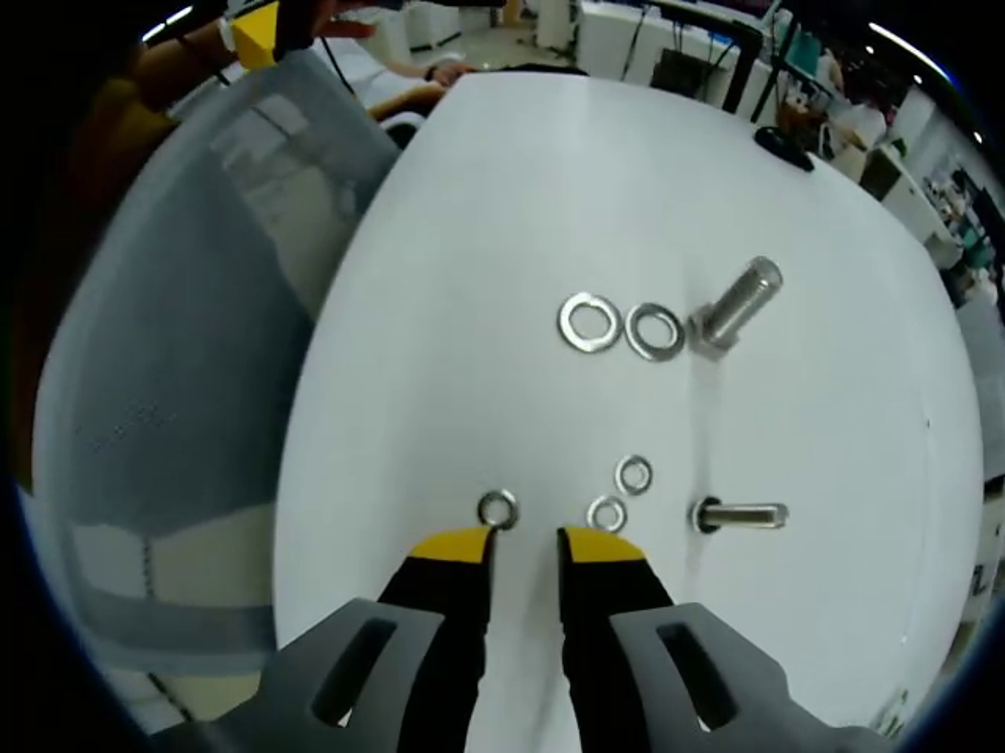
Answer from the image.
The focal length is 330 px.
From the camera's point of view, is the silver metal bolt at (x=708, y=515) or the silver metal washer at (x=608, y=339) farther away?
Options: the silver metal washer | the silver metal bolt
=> the silver metal washer
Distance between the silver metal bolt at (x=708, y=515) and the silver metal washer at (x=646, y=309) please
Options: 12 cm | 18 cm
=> 12 cm
